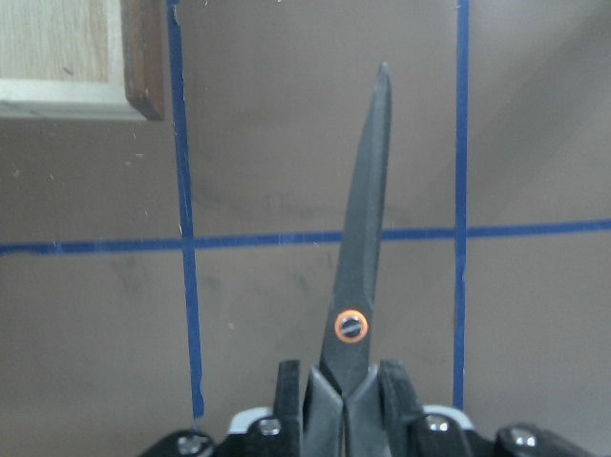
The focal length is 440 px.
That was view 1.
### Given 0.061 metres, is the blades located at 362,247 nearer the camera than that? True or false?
False

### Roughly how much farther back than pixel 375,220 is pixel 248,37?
About 0.219 metres

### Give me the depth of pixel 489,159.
About 0.395 metres

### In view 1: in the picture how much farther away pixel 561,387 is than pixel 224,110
About 0.066 metres

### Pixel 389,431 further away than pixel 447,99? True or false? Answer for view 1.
False

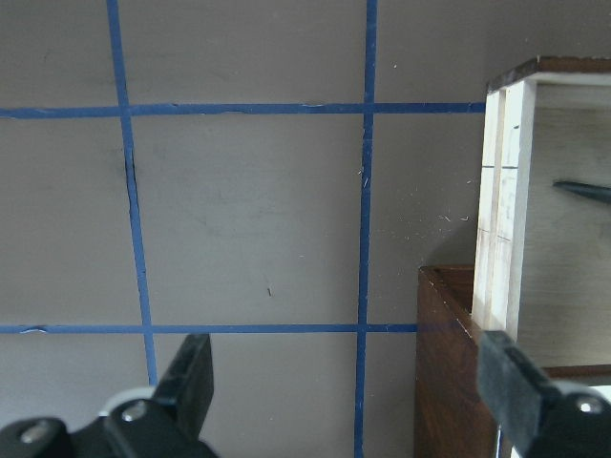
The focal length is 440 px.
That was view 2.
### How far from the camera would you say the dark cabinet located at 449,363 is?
About 0.381 metres

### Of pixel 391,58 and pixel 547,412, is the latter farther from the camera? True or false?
False

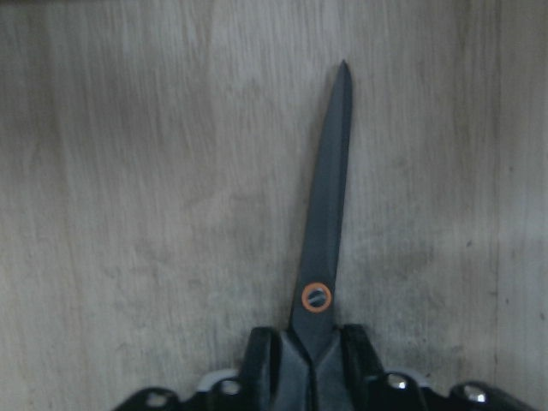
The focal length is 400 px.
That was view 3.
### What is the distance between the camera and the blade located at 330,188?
About 0.137 metres

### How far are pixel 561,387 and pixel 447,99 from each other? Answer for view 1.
About 0.300 metres

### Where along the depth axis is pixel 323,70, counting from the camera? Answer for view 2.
About 0.432 metres

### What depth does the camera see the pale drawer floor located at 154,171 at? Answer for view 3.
About 0.139 metres

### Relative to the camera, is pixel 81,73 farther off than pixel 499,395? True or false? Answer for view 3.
True

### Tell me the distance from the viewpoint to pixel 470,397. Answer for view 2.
About 0.334 metres

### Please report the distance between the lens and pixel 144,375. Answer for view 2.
About 0.500 metres

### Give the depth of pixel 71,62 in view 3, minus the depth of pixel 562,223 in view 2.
-0.216 metres

